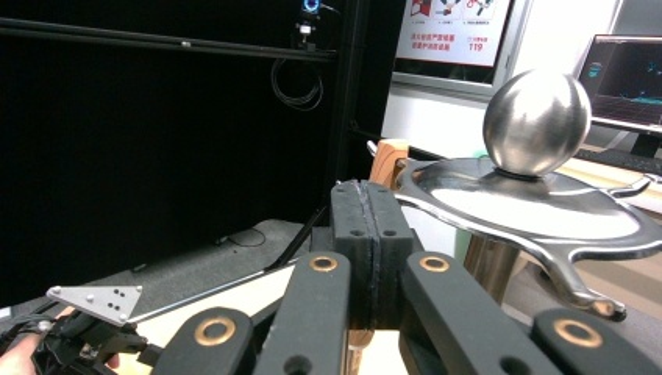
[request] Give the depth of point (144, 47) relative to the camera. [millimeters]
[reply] About 1070 millimeters.
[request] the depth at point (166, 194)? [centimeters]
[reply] Roughly 142.9 centimeters from the viewpoint.
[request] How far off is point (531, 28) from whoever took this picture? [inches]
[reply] 48.1 inches from the camera.
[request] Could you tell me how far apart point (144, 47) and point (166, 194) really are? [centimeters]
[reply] 60.4 centimeters
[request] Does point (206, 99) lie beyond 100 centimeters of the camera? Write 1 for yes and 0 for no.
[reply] 1
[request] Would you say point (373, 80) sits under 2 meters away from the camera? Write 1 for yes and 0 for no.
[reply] 1
